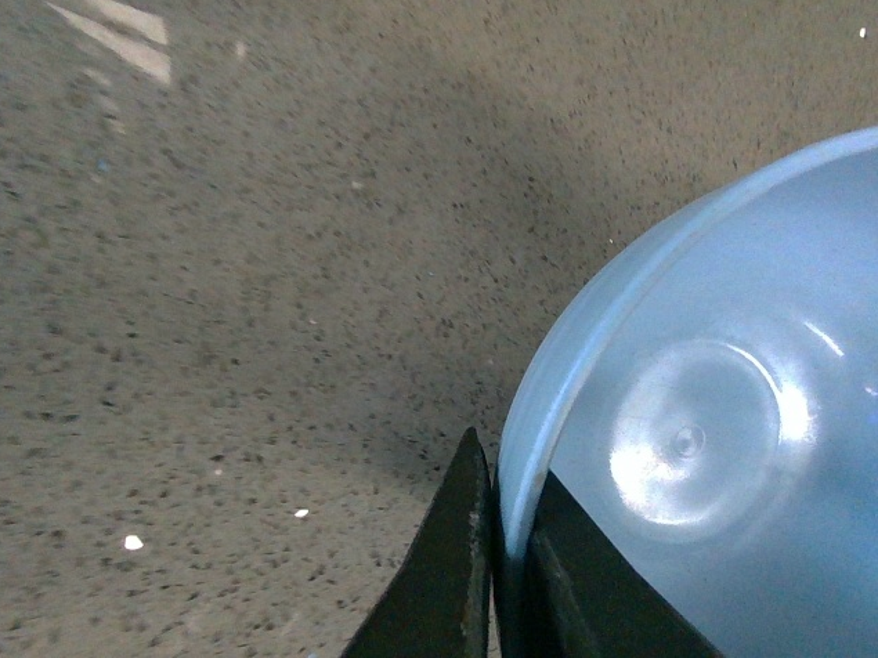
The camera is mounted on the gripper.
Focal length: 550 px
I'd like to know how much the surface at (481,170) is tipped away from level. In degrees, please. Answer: 0
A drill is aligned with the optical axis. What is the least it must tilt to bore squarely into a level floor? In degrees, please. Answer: 25
